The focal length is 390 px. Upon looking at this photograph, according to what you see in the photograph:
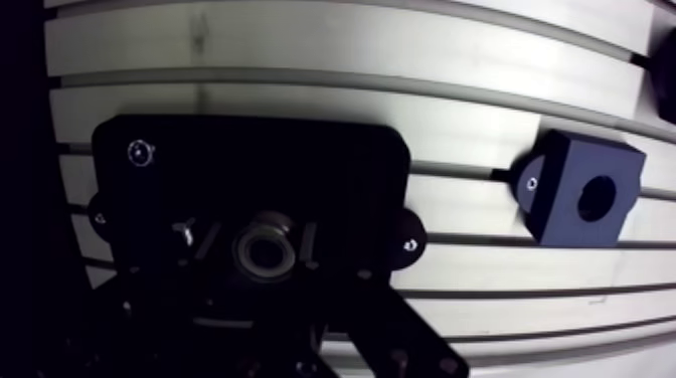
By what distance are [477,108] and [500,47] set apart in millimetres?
41

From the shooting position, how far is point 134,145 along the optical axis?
214 mm

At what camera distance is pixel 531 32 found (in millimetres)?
199

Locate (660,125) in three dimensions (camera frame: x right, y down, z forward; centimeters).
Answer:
(25.4, -5.8, 21.6)

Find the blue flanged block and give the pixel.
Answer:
(583, 192)

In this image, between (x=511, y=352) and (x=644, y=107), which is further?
(x=511, y=352)

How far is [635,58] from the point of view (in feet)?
0.672

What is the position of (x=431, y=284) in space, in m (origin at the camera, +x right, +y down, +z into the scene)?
(0.072, 0.063, 0.276)

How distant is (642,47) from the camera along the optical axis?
7.59 inches

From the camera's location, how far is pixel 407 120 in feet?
0.737

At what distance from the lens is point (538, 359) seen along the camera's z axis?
1.022ft

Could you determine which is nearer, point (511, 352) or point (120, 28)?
point (120, 28)

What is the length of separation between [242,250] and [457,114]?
5.80 inches

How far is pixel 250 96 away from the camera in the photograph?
0.219 meters

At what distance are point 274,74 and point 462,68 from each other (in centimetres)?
11.1

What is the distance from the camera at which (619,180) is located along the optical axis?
8.32 inches

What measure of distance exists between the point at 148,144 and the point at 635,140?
1.119 feet

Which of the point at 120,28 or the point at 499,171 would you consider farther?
the point at 499,171
